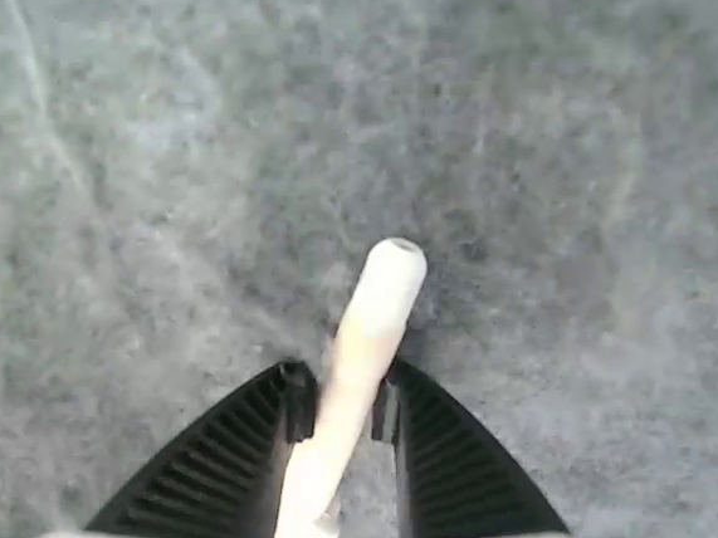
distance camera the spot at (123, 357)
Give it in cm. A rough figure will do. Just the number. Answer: 13
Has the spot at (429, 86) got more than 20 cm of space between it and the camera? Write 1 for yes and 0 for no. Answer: 0
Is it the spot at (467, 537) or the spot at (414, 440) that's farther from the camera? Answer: spot at (414, 440)
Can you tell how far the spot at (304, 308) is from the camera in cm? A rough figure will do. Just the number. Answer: 12
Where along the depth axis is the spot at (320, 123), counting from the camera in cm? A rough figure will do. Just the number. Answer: 11
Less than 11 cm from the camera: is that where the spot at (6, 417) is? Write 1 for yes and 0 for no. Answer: 0
